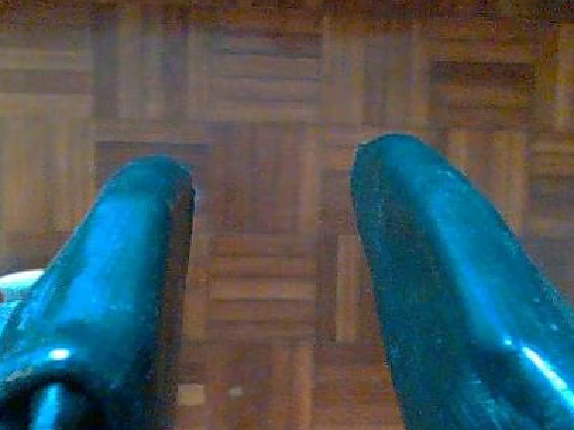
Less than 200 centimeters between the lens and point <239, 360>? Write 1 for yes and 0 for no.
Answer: 1
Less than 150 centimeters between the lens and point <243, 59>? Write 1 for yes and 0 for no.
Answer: 1
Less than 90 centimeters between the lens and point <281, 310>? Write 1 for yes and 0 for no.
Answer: 1
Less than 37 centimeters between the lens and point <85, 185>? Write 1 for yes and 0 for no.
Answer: 0
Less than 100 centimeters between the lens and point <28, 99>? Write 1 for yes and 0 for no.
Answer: 1
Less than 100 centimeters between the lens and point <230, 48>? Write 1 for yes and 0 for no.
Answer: 1
